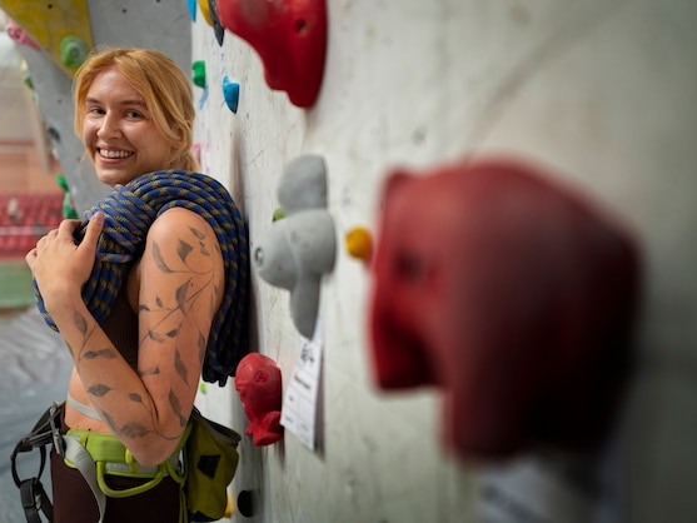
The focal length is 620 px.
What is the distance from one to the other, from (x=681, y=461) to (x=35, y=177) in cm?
1051

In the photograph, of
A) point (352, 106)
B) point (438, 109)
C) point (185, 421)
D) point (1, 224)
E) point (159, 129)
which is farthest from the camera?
point (1, 224)

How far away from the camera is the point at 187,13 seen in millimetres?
1970

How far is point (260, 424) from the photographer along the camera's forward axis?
867 millimetres

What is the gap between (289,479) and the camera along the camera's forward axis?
2.77 feet

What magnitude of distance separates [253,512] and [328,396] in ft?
2.00

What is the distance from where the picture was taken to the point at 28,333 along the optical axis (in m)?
4.10

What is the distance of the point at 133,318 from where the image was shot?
3.14ft

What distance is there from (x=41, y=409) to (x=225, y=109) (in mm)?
2094

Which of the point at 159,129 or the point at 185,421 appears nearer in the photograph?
the point at 185,421

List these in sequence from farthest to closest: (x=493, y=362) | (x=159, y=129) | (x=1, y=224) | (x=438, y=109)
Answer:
1. (x=1, y=224)
2. (x=159, y=129)
3. (x=438, y=109)
4. (x=493, y=362)

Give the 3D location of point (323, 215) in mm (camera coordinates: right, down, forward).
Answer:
(-24, -44, 599)

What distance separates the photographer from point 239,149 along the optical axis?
1151 mm

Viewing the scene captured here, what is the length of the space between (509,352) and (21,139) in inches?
402

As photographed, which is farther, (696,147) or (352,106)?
(352,106)

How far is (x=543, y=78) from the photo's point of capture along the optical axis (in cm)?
32

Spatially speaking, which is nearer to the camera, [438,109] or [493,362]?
[493,362]

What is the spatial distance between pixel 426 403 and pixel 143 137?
0.84m

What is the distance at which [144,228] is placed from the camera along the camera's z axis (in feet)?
3.01

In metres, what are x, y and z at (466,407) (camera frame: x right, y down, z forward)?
(0.05, 0.06, 0.25)

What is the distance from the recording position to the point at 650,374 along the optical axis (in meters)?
0.28

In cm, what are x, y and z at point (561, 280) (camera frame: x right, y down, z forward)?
(8, 1, 25)

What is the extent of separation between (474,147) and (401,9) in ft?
0.50
